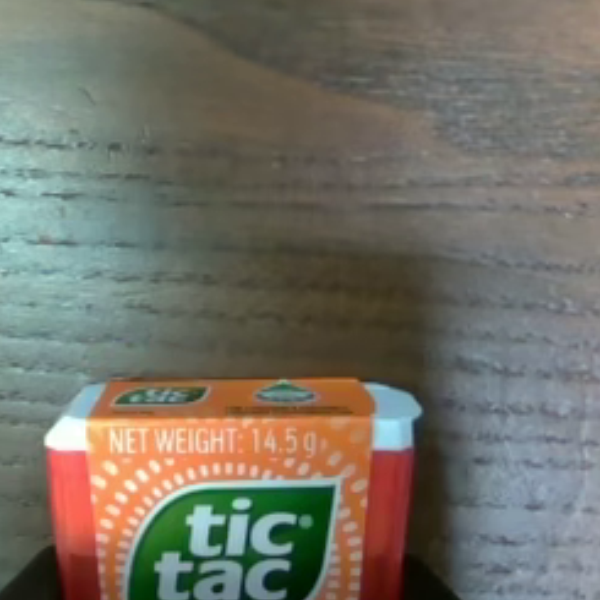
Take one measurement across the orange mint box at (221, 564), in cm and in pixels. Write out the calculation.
Actual size ≈ 3.4 cm
Endpoints: (62, 564), (400, 564)
Size in the image = 400 − 62 = 338 px
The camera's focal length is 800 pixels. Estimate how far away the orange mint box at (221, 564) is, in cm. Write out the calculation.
Depth = focal length × actual size ÷ size in the image = 800 × 3.4 ÷ 338 = 8.0 cm
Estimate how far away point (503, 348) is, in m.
0.09
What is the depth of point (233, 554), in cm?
7.8
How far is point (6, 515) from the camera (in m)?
0.10
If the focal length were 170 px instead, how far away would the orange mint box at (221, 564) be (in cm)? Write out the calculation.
Depth = focal length × actual size ÷ size in the image = 170 × 3.4 ÷ 338 = 1.7 cm
